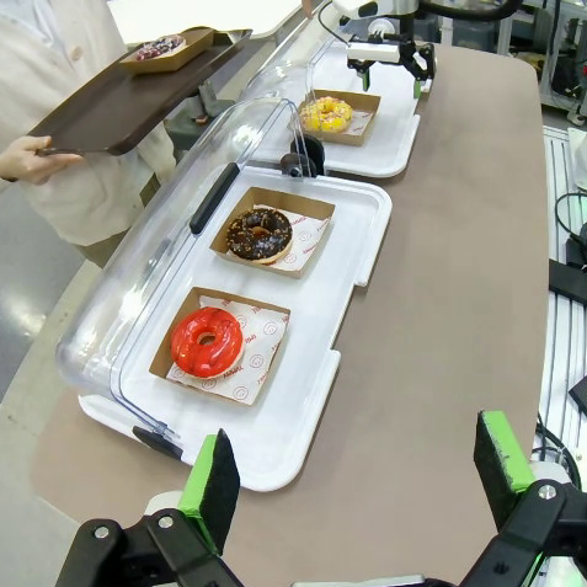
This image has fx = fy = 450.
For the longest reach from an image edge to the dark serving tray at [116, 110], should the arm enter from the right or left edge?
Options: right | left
right
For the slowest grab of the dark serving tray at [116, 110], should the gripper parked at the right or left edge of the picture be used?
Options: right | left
right
